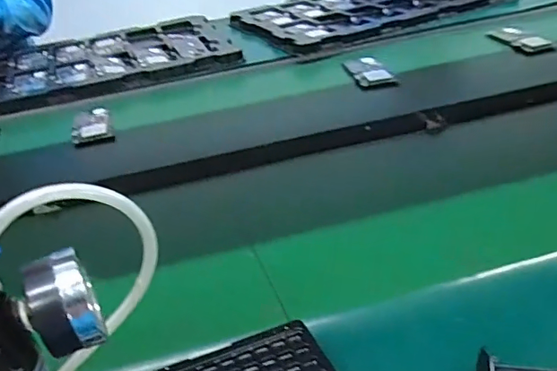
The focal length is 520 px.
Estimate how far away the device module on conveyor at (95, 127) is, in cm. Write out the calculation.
Opposite edges: (71, 134), (112, 125)
Physical span ≈ 7.0 cm
Apparent span = √((112 − 71)² + (134 − 125)²) = 42 px
Distance from the camera = focal length × physical span ÷ apparent span = 520 × 7.0 ÷ 42 = 86.7 cm
